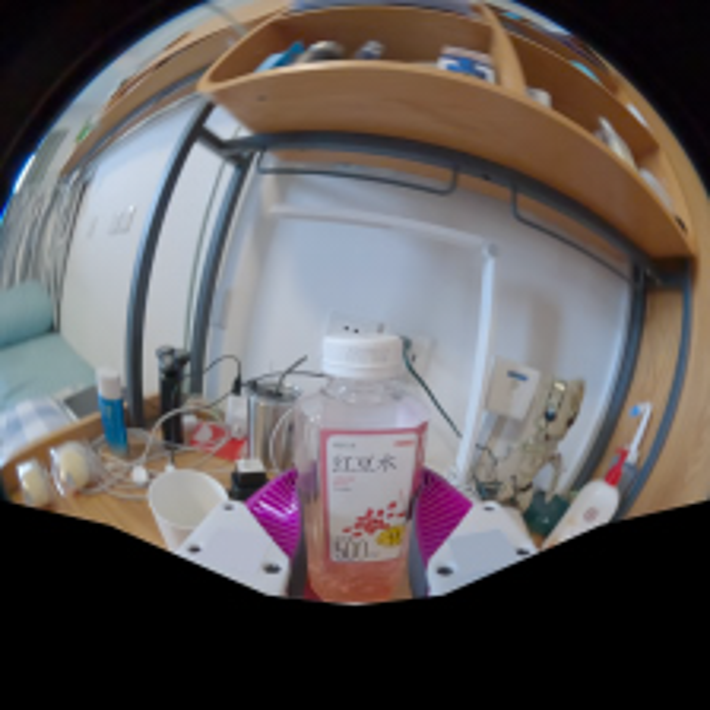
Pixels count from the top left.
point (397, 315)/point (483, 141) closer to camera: Point (483, 141)
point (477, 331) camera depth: 0.42 m
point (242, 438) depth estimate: 0.41 m
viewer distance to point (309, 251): 0.45 m
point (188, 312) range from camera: 0.48 m
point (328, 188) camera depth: 0.42 m
